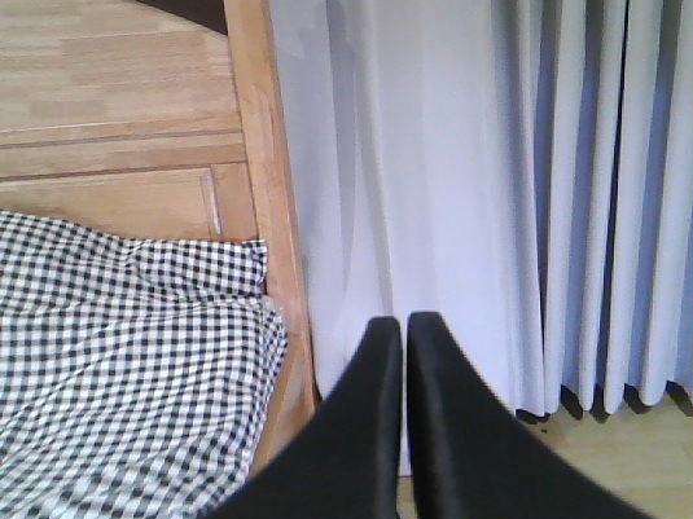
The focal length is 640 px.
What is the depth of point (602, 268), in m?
1.341
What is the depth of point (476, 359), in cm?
133.4
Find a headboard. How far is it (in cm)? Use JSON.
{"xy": [143, 130], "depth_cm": 110.2}
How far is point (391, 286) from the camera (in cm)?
122.7
